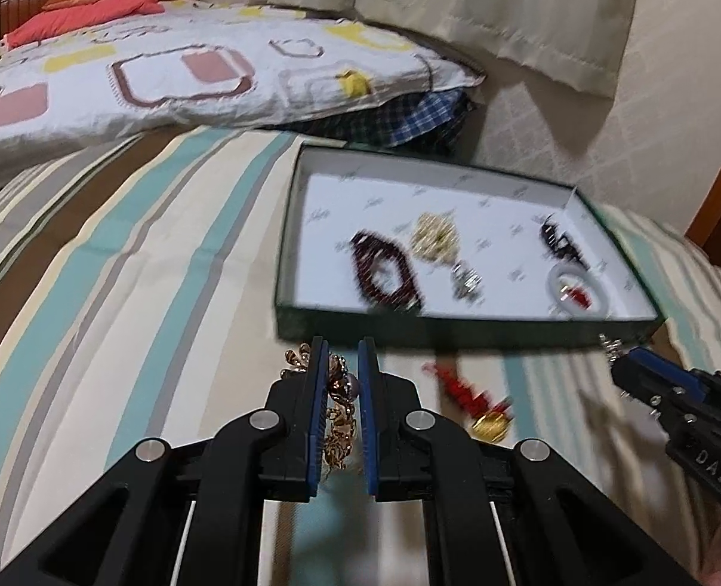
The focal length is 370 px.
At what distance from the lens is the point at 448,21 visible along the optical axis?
0.740 meters

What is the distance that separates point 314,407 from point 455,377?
0.155 metres

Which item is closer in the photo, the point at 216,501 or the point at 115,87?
the point at 216,501

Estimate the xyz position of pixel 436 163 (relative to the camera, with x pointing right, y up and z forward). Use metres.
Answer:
(0.078, 0.130, 0.355)

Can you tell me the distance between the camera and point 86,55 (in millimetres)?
501

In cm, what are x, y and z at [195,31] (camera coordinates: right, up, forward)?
(-41.8, 65.5, 69.2)

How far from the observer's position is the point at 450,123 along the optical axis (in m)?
0.978

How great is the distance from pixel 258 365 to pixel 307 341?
0.108 ft

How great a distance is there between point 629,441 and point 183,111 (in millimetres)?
639

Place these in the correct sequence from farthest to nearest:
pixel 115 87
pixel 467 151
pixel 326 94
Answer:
pixel 467 151
pixel 326 94
pixel 115 87

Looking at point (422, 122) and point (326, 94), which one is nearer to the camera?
point (326, 94)

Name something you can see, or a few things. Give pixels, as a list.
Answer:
- gold chain [338, 411]

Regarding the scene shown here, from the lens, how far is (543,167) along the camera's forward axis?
0.889 meters

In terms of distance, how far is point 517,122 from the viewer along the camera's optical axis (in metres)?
0.877

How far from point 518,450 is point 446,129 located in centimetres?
107.2

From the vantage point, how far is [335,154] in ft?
1.120

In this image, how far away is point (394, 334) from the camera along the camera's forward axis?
0.711ft

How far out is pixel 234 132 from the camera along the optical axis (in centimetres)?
44.0
